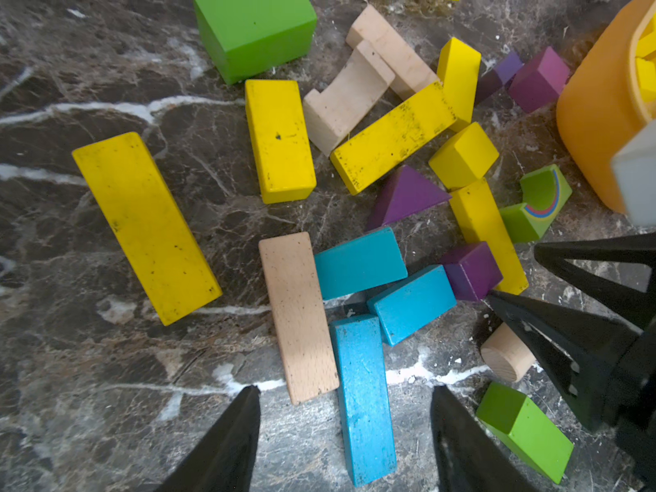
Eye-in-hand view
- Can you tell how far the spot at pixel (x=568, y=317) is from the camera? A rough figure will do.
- approximately 5 inches
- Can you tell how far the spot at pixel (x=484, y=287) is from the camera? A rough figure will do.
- approximately 7 inches
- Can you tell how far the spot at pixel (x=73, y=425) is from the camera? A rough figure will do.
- approximately 6 inches
